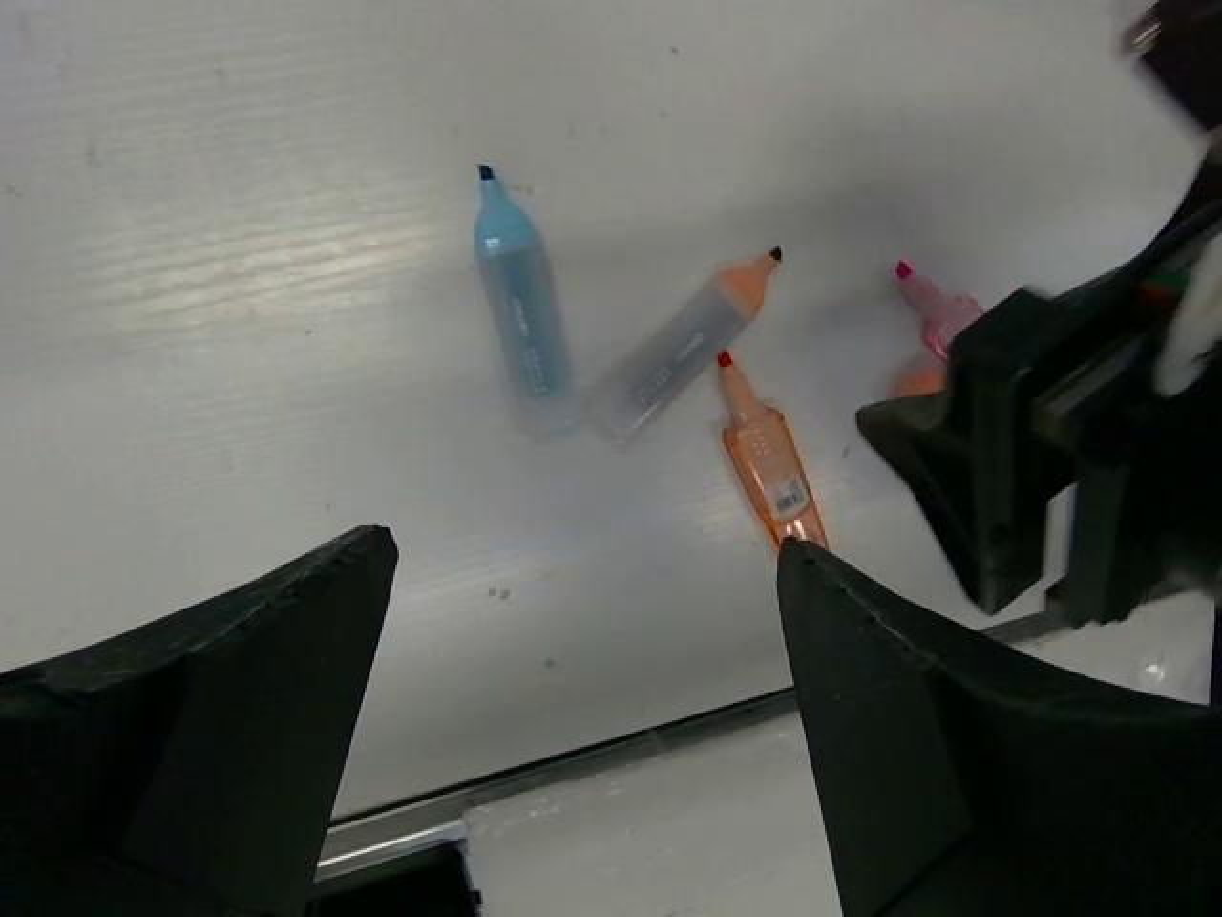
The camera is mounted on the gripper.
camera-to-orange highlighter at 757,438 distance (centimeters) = 31.2
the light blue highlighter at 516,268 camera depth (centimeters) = 27.7
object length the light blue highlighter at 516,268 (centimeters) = 10.0
